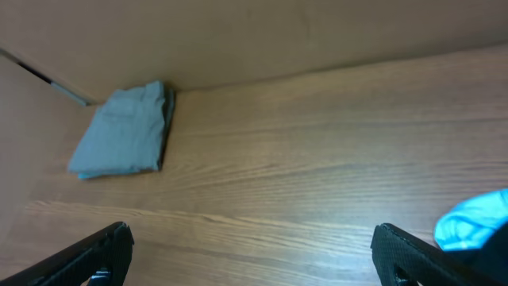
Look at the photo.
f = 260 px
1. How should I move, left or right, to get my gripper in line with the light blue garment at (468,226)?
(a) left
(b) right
(b) right
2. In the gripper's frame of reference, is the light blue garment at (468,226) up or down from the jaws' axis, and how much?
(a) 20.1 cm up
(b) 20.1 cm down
(b) 20.1 cm down
